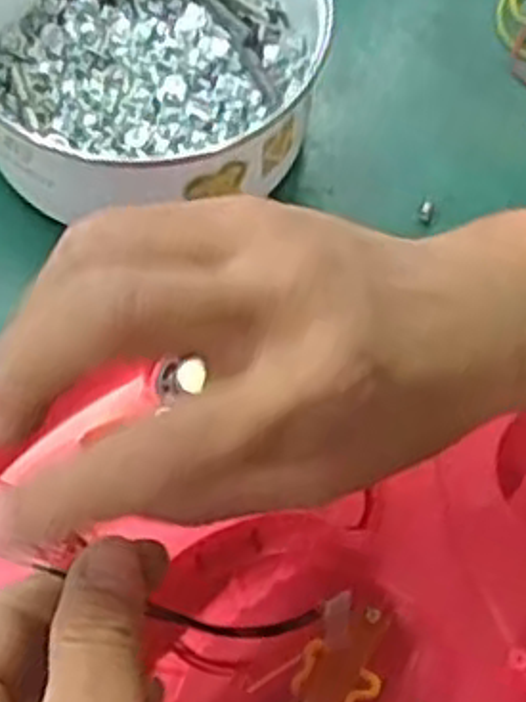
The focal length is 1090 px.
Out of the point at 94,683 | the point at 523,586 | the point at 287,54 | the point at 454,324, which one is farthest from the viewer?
the point at 287,54

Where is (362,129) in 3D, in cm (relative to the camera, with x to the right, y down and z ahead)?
(4.2, -9.2, 47.9)

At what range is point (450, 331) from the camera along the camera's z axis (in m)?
0.279

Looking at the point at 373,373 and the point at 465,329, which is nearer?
the point at 373,373

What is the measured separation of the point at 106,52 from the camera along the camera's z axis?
0.477 m

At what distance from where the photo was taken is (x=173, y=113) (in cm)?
46.1

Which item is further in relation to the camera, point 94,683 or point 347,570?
point 347,570

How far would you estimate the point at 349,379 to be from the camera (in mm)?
250

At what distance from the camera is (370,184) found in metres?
0.466

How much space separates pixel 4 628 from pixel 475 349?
13.6 centimetres

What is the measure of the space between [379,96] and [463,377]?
0.240m

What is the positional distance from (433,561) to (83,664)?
0.474 feet

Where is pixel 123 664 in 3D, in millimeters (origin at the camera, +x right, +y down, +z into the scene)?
(-31, 69, 233)

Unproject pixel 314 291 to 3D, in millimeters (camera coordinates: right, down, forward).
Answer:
(12, -13, 257)

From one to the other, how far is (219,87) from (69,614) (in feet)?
0.906

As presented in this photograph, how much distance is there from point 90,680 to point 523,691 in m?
0.141

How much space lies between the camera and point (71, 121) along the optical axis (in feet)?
1.507

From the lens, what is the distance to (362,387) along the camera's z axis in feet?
0.829

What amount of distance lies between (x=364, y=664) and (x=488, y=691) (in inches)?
1.58

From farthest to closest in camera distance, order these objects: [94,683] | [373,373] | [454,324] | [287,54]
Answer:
[287,54] → [454,324] → [373,373] → [94,683]

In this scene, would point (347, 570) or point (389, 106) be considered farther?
point (389, 106)

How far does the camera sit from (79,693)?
22.5 cm

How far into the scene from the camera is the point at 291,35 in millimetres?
467
